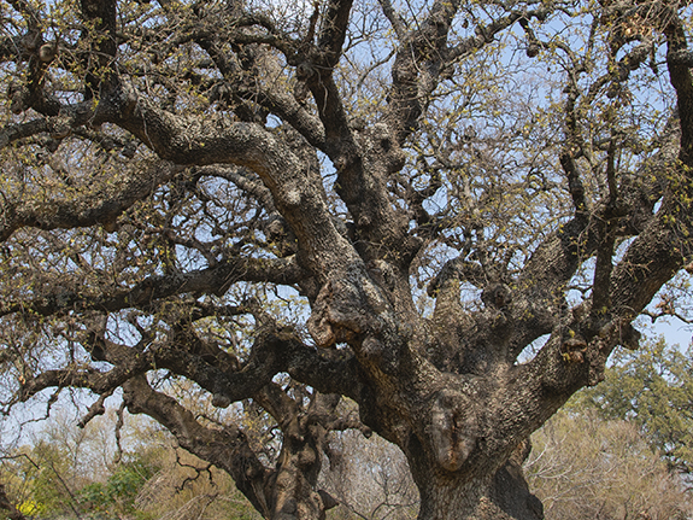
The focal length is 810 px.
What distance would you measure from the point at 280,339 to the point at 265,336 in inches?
7.8

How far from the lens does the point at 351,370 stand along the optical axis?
34.3ft

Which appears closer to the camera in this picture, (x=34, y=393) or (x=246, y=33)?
(x=246, y=33)

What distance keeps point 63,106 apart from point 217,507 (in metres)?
19.7

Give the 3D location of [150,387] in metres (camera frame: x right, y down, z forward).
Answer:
(-3.81, 2.47, 15.89)

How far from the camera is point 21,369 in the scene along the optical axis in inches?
375

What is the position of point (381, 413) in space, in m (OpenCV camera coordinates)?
(0.44, 1.88, 9.99)

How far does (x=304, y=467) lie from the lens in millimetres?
17124

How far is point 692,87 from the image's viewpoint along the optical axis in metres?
7.58

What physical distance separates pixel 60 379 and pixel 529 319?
6731 millimetres

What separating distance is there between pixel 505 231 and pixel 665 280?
6.08 feet

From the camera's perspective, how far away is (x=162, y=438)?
2622 centimetres

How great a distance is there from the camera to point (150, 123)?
7.46 meters

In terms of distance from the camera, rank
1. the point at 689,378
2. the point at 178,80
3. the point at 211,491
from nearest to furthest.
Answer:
the point at 178,80 < the point at 211,491 < the point at 689,378

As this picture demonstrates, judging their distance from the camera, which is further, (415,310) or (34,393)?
(34,393)

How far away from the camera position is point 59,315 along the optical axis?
380 inches

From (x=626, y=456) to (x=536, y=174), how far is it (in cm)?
2656

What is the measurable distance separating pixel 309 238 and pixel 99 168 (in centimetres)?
276

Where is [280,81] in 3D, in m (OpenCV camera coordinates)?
(-0.83, -2.25, 10.18)

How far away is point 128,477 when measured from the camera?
31.2 m

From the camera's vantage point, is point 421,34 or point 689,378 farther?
point 689,378

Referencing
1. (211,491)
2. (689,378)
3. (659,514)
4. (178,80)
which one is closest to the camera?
(178,80)

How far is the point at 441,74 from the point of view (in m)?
10.6
